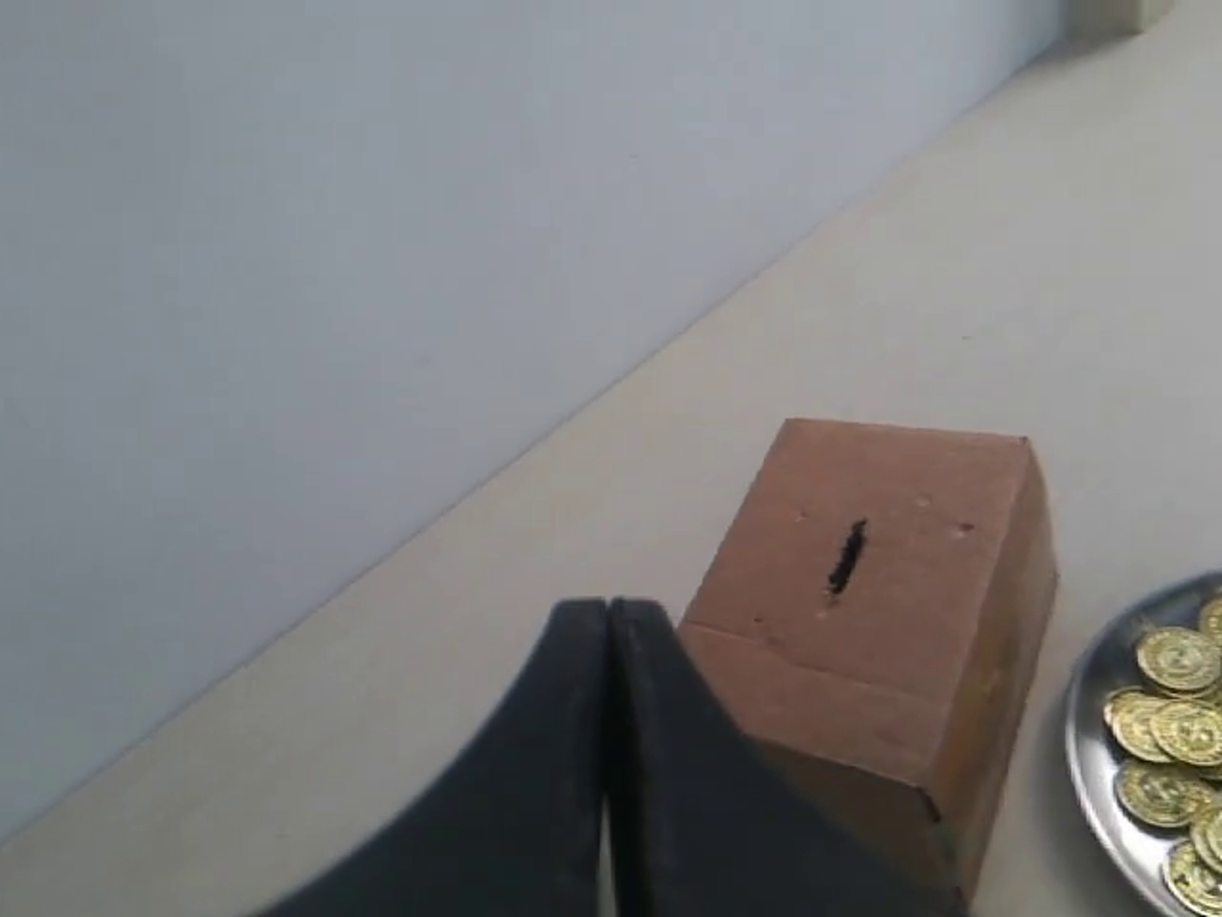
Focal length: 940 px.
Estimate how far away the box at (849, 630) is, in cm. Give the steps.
Actual size ≈ 17.2 cm
Opposite edges: (698, 589), (1031, 681)
Apparent size = √((1031 - 698)² + (681 - 589)²) = 345 px
Depth = focal length · actual size / apparent size = 940 · 17.2 / 345 = 46.9 cm
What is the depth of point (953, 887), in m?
0.41
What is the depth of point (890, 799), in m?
0.38
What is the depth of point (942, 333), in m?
0.71
